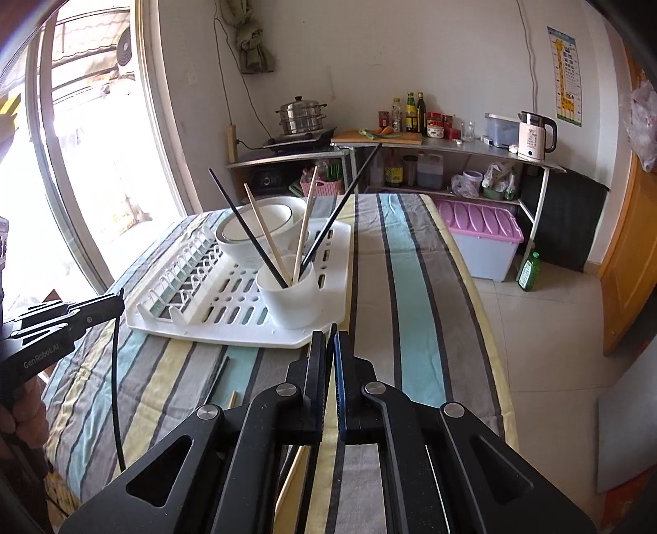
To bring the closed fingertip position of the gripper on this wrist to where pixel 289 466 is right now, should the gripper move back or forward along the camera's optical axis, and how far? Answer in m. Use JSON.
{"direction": "forward", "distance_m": 0.048}

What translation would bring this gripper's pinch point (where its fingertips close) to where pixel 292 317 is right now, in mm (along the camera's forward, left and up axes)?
(150, 39, -10)

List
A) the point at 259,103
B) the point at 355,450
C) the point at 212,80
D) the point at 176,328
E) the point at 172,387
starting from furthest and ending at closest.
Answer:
1. the point at 259,103
2. the point at 212,80
3. the point at 176,328
4. the point at 172,387
5. the point at 355,450

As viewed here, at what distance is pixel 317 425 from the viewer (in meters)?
0.067

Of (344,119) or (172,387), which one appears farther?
(344,119)

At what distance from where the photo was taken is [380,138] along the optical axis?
3.459 feet

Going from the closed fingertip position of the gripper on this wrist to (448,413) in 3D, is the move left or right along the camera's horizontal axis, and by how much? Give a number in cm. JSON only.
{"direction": "right", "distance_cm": 3.6}

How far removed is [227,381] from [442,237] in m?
0.407

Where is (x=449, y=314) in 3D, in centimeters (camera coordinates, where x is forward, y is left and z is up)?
(28.8, -15.4, -4.8)

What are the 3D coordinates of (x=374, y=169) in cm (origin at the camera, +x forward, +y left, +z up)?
(141.8, -29.1, 64.4)

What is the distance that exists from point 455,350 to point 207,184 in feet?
4.592

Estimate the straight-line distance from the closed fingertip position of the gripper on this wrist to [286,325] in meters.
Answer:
0.167

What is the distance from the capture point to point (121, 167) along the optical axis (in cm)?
219.7

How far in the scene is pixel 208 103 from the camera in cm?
105.3

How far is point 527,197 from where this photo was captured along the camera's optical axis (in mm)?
1112

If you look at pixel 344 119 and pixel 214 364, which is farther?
pixel 344 119

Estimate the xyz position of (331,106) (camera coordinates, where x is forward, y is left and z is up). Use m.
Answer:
(1.365, -0.029, 1.088)

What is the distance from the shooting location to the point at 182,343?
0.997ft

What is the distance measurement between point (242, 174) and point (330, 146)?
0.608m

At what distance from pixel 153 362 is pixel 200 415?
0.307 metres

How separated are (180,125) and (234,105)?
43.3 centimetres

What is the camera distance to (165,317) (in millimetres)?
343

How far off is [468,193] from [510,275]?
0.564 metres

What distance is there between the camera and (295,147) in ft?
3.916

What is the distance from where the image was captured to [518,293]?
1.143m

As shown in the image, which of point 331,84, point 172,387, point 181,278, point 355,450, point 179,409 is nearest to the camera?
point 355,450

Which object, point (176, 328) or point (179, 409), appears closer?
point (179, 409)
